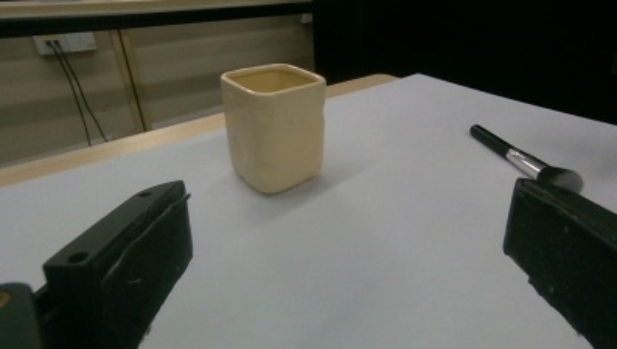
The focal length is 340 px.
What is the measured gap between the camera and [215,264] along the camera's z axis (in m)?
0.265

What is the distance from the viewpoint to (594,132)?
48.1cm

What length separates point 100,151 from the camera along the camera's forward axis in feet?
1.511

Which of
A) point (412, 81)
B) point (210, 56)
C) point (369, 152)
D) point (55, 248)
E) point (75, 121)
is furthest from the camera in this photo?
point (210, 56)

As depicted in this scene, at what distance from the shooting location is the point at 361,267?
0.263 metres

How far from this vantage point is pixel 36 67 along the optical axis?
1.121m

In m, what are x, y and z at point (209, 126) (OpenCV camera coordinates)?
(-0.155, -0.076, 0.528)

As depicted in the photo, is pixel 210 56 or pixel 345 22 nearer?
pixel 345 22

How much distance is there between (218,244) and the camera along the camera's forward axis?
283 mm

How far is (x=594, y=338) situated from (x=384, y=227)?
9.38 inches

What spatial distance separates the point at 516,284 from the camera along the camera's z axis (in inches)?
9.86

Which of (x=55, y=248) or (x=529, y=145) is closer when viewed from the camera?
(x=55, y=248)

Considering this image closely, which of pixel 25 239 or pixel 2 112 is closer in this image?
pixel 25 239

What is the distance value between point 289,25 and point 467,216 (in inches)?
64.96

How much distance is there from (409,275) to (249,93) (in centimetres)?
19.4

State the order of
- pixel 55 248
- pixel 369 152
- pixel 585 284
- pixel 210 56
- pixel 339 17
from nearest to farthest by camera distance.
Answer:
pixel 585 284
pixel 55 248
pixel 369 152
pixel 339 17
pixel 210 56

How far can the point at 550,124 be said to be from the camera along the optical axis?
1.652 feet

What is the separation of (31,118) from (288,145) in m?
1.278

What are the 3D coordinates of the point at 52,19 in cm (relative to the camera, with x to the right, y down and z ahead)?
(-64.6, -39.2, 84.5)

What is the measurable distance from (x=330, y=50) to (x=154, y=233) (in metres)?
1.500

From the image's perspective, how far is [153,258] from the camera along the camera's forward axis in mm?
73

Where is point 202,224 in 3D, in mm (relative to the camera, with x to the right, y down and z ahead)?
(-95, 45, 304)
